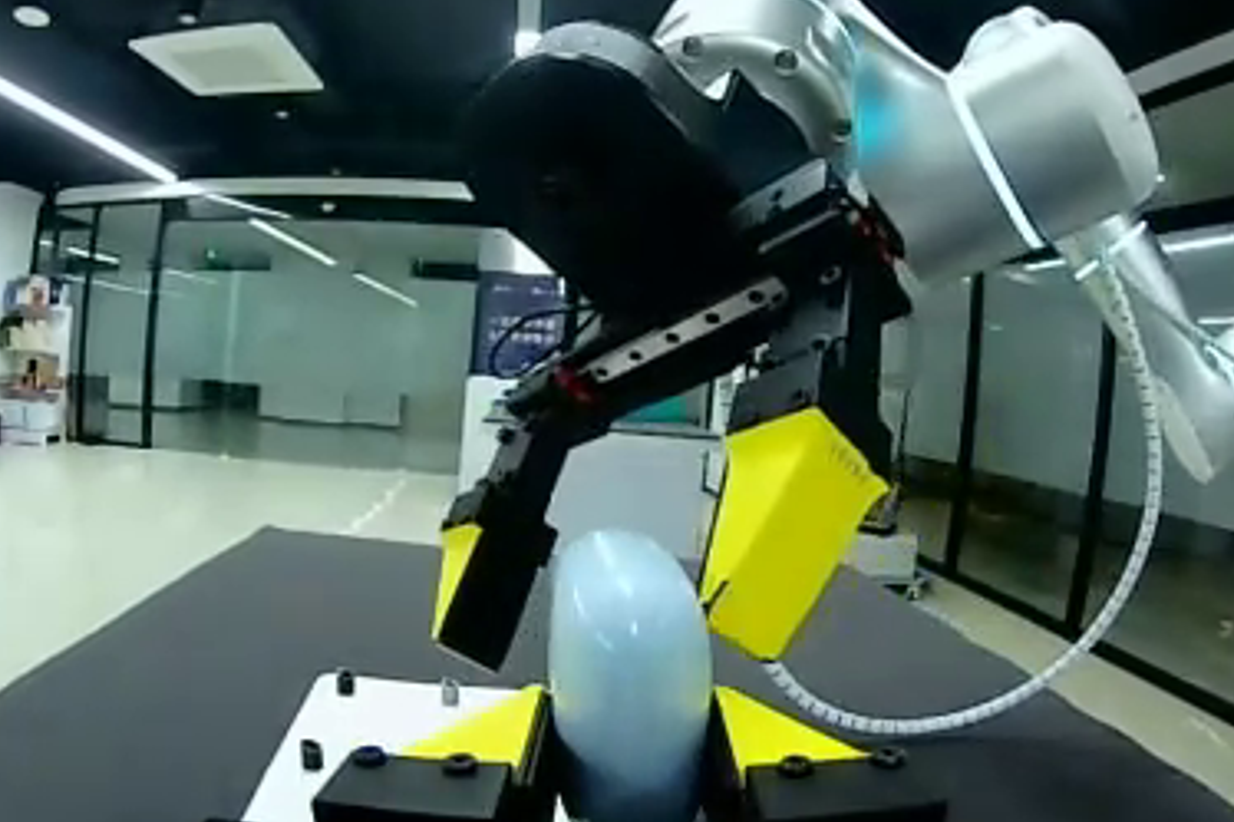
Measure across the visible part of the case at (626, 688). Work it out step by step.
True size ≈ 2.6 cm
Endpoints: (549, 688), (714, 688)
Size in the image = 714 − 549 = 165 px
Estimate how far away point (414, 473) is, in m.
4.479
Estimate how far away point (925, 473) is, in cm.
377.2
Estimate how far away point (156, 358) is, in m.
4.334
